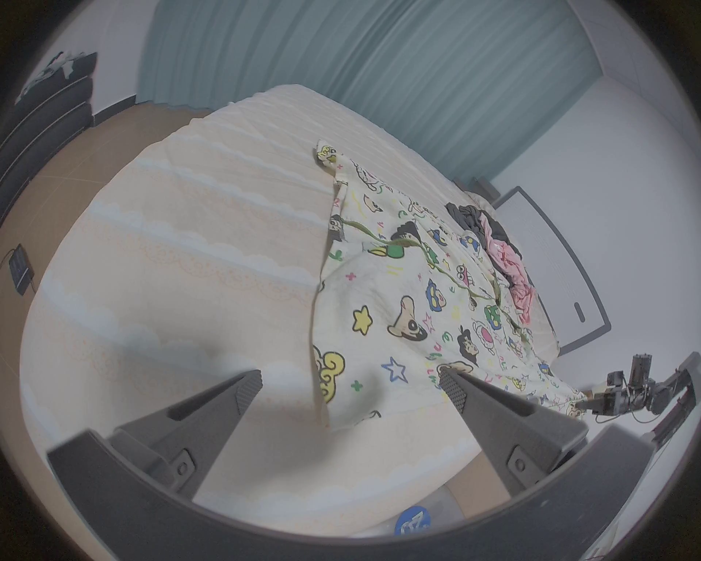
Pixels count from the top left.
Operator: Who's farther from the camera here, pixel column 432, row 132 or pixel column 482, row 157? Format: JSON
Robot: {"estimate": "pixel column 482, row 157"}
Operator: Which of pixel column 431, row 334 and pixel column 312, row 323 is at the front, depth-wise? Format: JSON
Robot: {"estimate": "pixel column 312, row 323"}
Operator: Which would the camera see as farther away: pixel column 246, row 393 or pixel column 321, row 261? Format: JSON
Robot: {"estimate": "pixel column 321, row 261"}
